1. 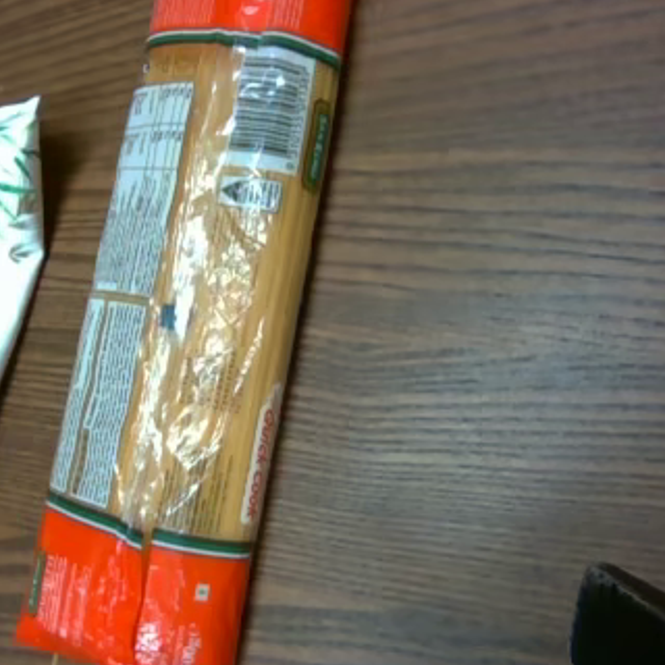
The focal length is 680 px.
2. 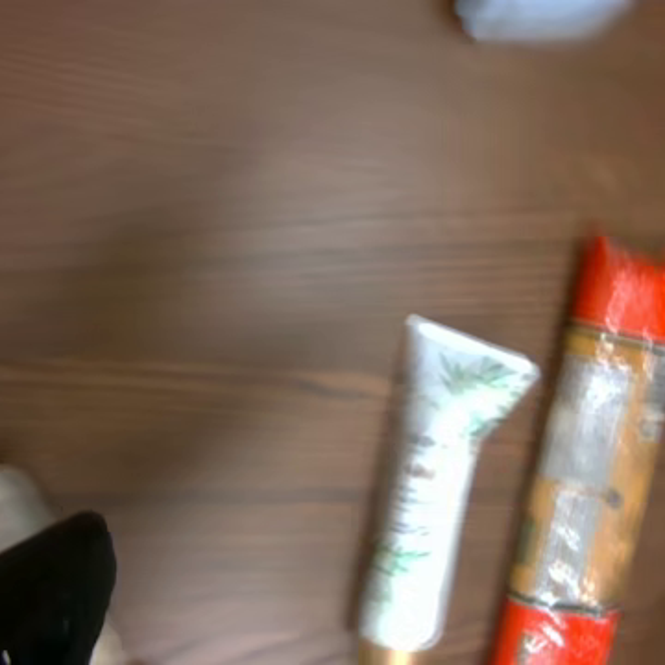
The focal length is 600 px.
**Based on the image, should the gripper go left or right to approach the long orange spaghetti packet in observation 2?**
right

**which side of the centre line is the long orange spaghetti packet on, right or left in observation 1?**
left

